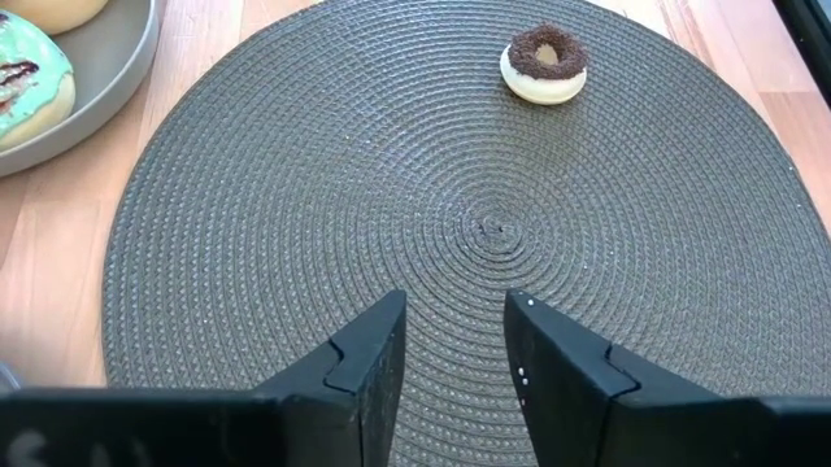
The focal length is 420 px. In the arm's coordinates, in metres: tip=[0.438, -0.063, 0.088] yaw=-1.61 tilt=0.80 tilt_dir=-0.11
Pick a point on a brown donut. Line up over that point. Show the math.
Brown donut: at (547, 34)
Going straight down, the gripper lands at: (429, 365)
Gap right in the picture: about 0.068 m
Gap up in the picture: about 0.179 m
Picture right, in the arm's axes = (cos(yaw), sin(yaw)) = (cos(-1.61), sin(-1.61)) = (-0.039, -0.999)
Picture up, in the arm's axes = (-sin(yaw), cos(yaw)) = (0.999, -0.039)
Move = gap right * picture right + gap up * picture up = 0.068 * (-0.039, -0.999) + 0.179 * (0.999, -0.039) = (0.176, -0.075) m
Goal = tip + move = (0.438, -0.063) + (0.176, -0.075) = (0.614, -0.138) m
Length of the move = sqrt(0.176^2 + (-0.075)^2) = 0.191 m
Lined up before moving (within 0.02 m)? 0.191 >= 0.02, so no
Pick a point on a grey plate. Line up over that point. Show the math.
Grey plate: at (108, 47)
Going straight down, the gripper lands at: (429, 365)
Gap right in the picture: about -0.181 m
Gap up in the picture: about 0.170 m
Picture right, in the arm's axes = (cos(yaw), sin(yaw)) = (cos(-1.61), sin(-1.61)) = (-0.039, -0.999)
Picture up, in the arm's axes = (-sin(yaw), cos(yaw)) = (0.999, -0.039)
Move = gap right * picture right + gap up * picture up = -0.181 * (-0.039, -0.999) + 0.170 * (0.999, -0.039) = (0.177, 0.174) m
Goal = tip + move = (0.438, -0.063) + (0.177, 0.174) = (0.615, 0.111) m
Length of the move = sqrt(0.177^2 + 0.174^2) = 0.248 m
Lined up before moving (within 0.02 m)? 0.248 >= 0.02, so no
